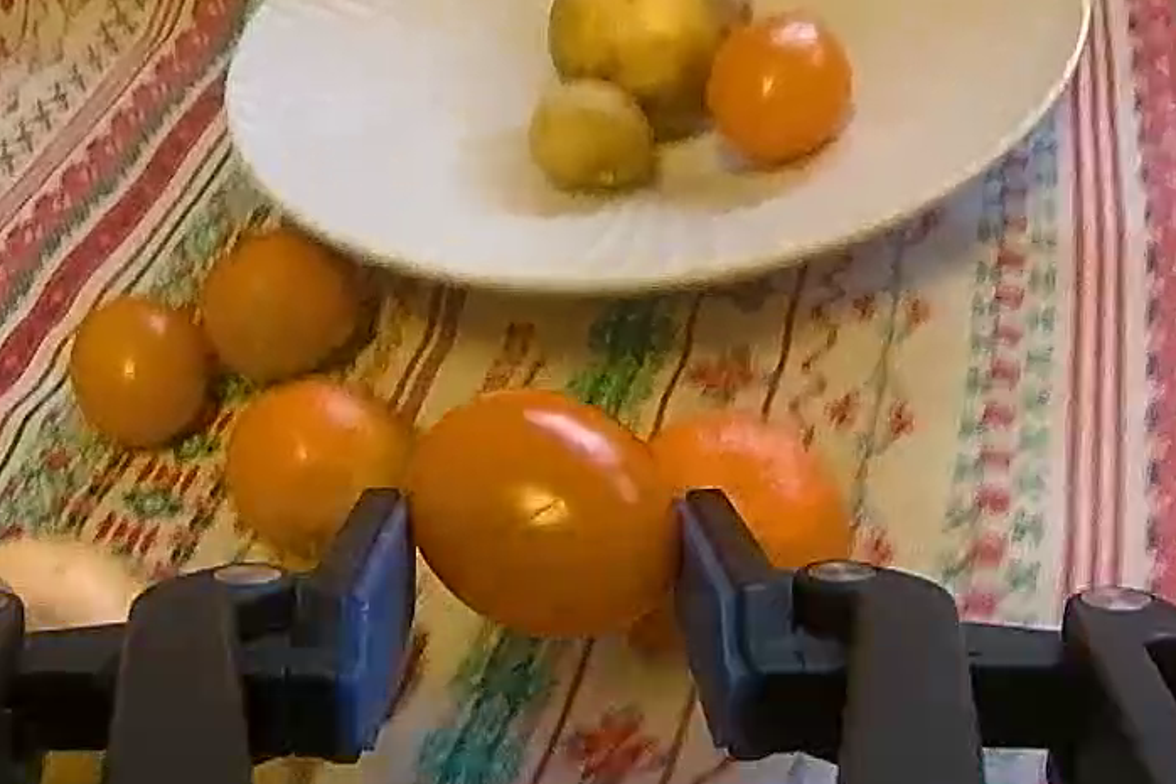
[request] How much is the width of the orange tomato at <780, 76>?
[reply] 3.3 cm.
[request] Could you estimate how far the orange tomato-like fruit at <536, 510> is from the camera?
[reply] 13.6 cm.
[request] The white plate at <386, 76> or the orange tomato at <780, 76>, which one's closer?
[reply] The orange tomato.
